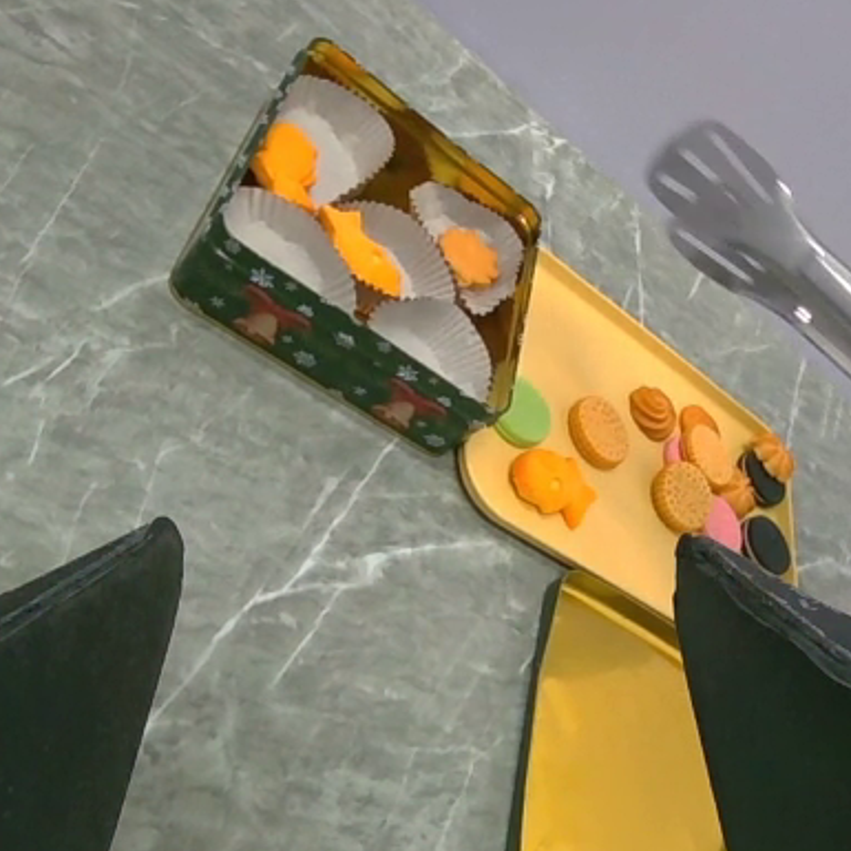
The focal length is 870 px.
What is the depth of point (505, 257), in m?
0.53
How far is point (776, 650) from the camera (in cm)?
10.1
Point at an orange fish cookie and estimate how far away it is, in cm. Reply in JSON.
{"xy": [547, 480], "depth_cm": 49.8}
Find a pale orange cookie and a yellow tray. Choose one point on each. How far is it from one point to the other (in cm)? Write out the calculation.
Pale orange cookie: pixel (597, 429), depth: about 55.4 cm
Yellow tray: pixel (582, 348), depth: about 59.7 cm
Difference across the image: about 5.7 cm
Depth difference = 59.7 - 55.4 = 4.3 cm
Total distance = sqrt(difference across the image^2 + depth difference^2) = sqrt(5.7^2 + 4.3^2) = 7.1 cm
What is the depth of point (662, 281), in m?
0.72
